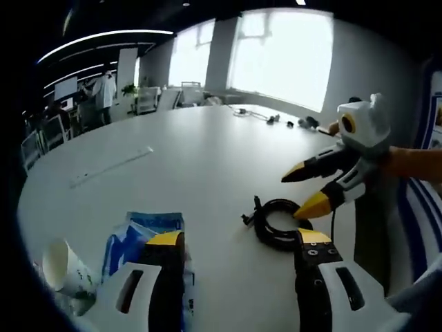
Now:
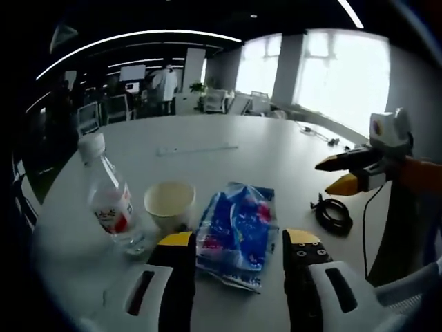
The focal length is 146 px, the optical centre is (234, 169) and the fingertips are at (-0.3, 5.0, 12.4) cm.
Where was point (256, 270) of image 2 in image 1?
out of view
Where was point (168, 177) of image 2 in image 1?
[77, 215]
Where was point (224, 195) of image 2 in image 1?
[117, 238]
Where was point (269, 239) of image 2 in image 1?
[186, 292]
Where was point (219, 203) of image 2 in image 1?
[113, 250]
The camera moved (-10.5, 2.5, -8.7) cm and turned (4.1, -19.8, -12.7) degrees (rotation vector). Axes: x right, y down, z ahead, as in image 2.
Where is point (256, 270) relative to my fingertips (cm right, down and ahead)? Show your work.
Match in image 1: out of view, so can't triangulate
Depth: about 16.6 cm
Right of the camera: about 3.1 cm
Down from the camera: about 14.0 cm
Offset = (right, down, depth) - fingertips = (3.1, 14.0, 16.6) - (-0.3, 5.0, 12.4) = (3.4, 9.0, 4.2) cm
If I closed now, would that point be between the fingertips? no
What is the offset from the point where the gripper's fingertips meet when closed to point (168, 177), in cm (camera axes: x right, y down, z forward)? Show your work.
Match in image 1: (77, 215)
Lens distortion: too large to triangulate
Depth: about 33.5 cm
Right of the camera: about -16.3 cm
Down from the camera: about 1.9 cm
Offset = (right, down, depth) - fingertips = (-16.3, 1.9, 33.5) - (-0.3, 5.0, 12.4) = (-16.0, -3.1, 21.1) cm
If I closed now, would that point be between the fingertips? no
